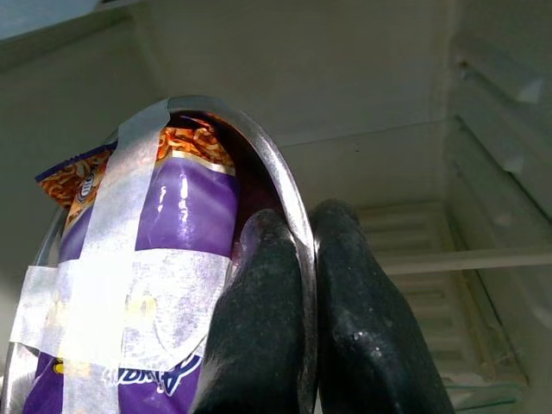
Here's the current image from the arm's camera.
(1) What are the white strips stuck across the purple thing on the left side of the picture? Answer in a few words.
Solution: strips of tape
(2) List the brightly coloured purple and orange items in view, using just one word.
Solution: Packet
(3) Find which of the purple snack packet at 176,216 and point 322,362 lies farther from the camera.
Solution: The farther one is the purple snack packet at 176,216.
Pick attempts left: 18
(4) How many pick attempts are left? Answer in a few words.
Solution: 18 pick attempts
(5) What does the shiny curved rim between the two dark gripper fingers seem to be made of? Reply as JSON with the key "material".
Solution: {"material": "metal"}
